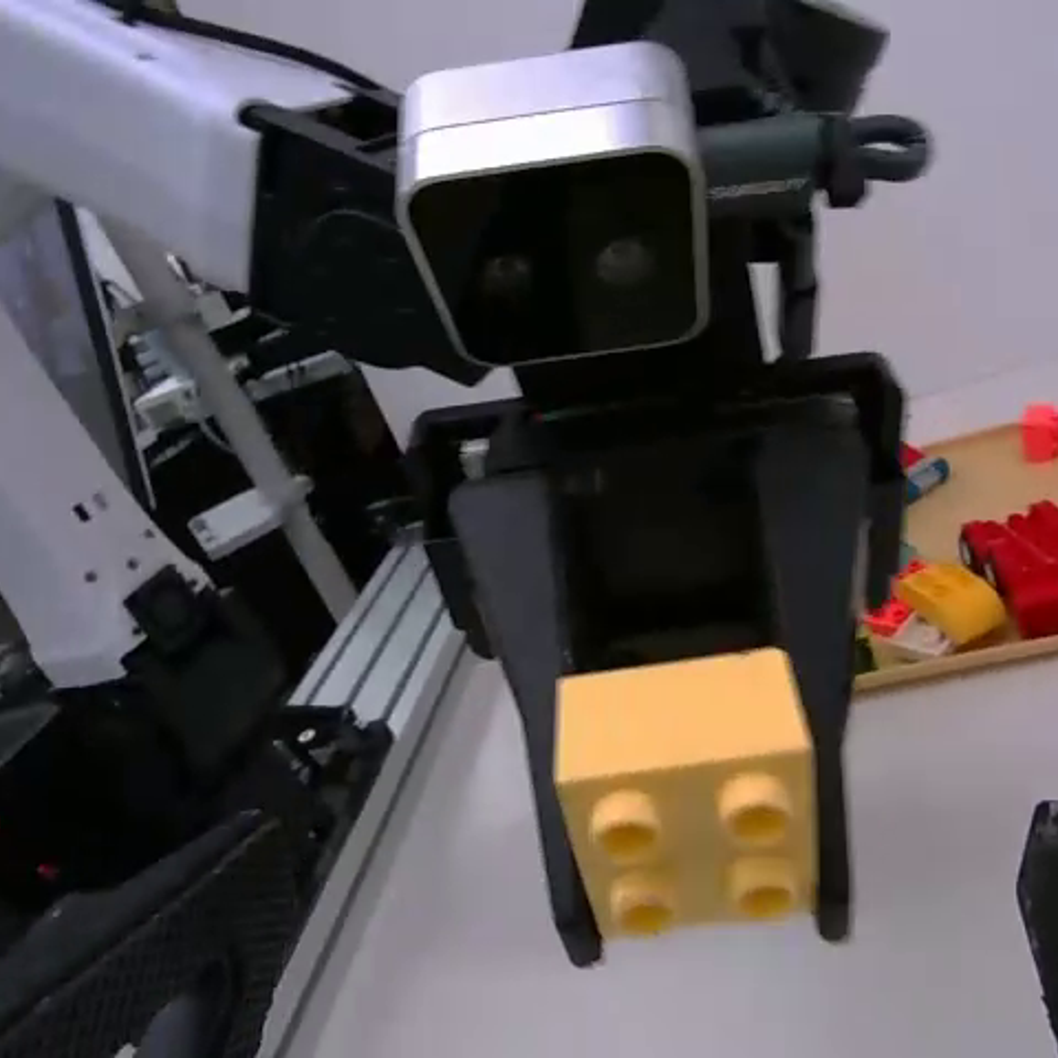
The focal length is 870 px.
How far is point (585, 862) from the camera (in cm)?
11.1
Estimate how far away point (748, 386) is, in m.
0.171
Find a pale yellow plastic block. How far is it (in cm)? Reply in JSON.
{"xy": [684, 772], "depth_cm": 10.4}
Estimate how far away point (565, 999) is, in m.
0.387
